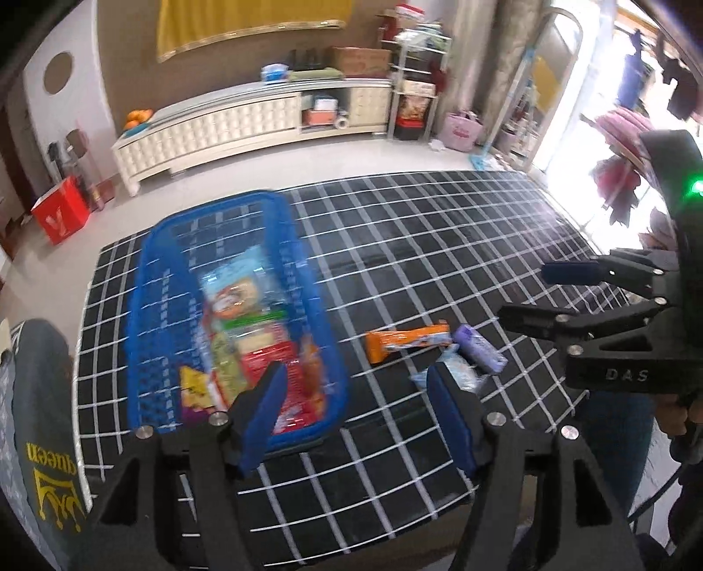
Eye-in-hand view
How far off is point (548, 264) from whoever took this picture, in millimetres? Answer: roughly 167 millimetres
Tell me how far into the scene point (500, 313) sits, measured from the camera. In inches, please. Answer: roughly 5.7 inches
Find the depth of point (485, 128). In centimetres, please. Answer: roughly 155.9 centimetres
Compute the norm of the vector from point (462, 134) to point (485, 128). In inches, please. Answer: roughly 11.1 inches
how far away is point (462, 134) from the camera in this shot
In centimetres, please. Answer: roughly 151.1 centimetres
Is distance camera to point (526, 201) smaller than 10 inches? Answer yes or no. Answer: no
